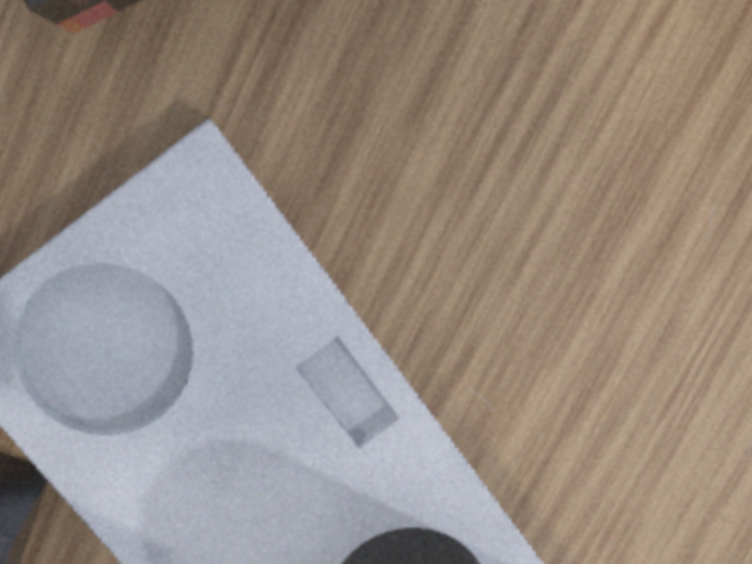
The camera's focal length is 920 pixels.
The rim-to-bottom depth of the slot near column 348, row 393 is 0.2 inches.
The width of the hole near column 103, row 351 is 1.4 inches.
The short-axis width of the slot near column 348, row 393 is 0.4 inches.
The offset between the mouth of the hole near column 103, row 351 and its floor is 0.2 inches.
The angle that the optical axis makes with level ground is 78°.
